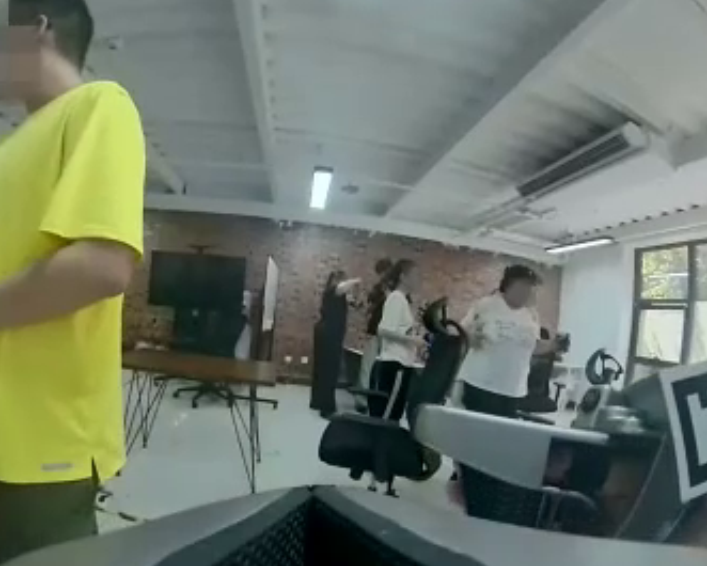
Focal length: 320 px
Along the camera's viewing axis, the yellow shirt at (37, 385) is 12.5 in out.
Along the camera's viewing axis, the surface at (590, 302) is 185.6 in out.
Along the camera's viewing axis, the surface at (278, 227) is 183.9 in out.
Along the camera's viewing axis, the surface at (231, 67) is 85.1 in out.
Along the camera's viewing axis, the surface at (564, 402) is 162.6 in out.
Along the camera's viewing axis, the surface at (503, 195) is 160.5 in out.
